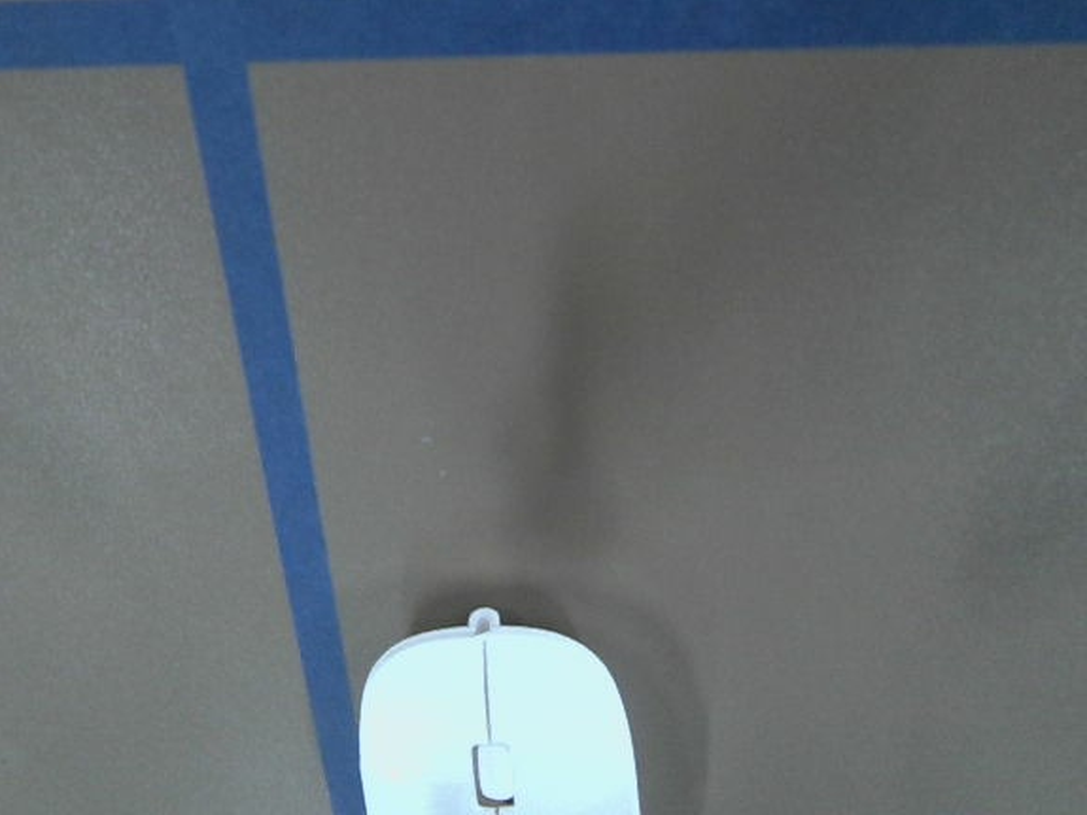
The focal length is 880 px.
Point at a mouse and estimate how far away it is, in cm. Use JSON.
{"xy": [488, 715], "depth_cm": 17.3}
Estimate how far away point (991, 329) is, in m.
0.147
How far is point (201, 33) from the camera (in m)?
0.135
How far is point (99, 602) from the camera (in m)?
0.194
